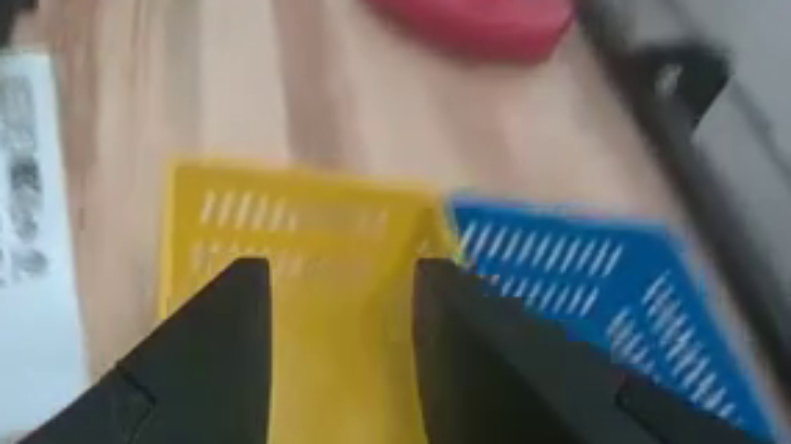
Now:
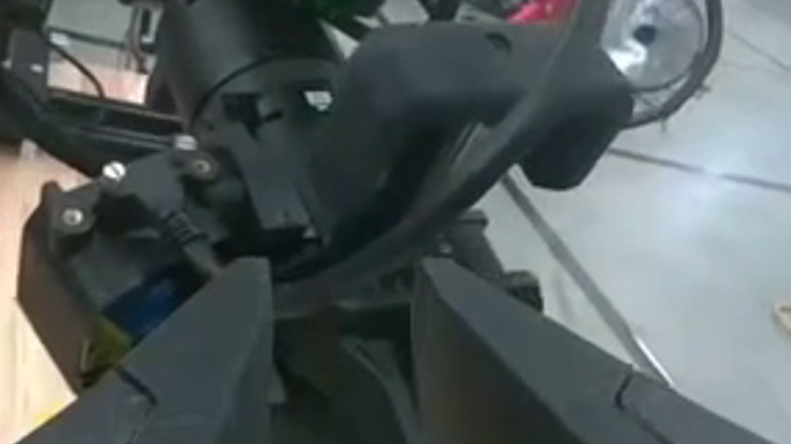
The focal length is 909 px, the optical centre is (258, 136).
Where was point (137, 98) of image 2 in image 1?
out of view
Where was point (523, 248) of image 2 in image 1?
[657, 34]
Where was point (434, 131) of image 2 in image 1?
moved
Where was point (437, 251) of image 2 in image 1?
moved
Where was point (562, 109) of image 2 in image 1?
moved
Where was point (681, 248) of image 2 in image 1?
out of view
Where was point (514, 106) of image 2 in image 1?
moved
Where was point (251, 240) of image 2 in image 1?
moved
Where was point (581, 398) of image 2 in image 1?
on the gripper
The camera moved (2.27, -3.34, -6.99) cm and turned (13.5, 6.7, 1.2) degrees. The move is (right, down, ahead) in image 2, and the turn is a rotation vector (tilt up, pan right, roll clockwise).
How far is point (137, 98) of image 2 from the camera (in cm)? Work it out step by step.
Match in image 1: out of view, so can't triangulate
Depth ≈ 80.9 cm
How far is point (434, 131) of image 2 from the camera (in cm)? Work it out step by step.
Match in image 1: it moved, so can't triangulate
Depth ≈ 17.7 cm
